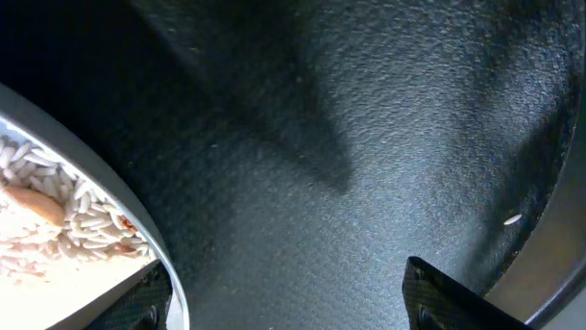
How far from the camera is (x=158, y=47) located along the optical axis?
2.87 inches

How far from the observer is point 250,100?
0.08 meters

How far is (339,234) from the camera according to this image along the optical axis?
0.387ft

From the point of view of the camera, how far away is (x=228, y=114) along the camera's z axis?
85 millimetres

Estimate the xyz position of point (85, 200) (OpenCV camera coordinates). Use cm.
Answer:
(-5.9, 1.0, 8.8)

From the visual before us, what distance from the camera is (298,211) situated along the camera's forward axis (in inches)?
4.25

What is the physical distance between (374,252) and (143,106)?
0.10 metres

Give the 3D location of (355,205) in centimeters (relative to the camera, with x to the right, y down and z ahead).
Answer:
(2.2, 1.4, 11.1)

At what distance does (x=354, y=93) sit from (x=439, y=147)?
3.8cm

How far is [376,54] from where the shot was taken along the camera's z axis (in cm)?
8.2

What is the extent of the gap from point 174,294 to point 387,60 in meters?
0.10

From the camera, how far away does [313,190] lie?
0.341ft

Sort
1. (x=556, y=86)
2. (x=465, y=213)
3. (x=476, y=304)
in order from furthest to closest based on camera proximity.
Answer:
(x=465, y=213) → (x=556, y=86) → (x=476, y=304)

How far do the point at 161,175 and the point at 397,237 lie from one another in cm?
9.0

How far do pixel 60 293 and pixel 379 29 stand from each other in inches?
4.98

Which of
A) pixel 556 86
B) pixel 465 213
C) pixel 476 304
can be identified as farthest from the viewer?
pixel 465 213

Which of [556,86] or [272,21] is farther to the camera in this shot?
[556,86]

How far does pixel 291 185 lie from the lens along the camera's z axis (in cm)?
10.1

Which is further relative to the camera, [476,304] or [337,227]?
[337,227]

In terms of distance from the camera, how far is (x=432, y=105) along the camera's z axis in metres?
0.09

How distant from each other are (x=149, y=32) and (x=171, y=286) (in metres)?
0.07

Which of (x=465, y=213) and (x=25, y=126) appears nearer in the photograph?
(x=25, y=126)

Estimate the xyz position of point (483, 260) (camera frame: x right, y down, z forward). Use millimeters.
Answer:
(87, 44, 142)
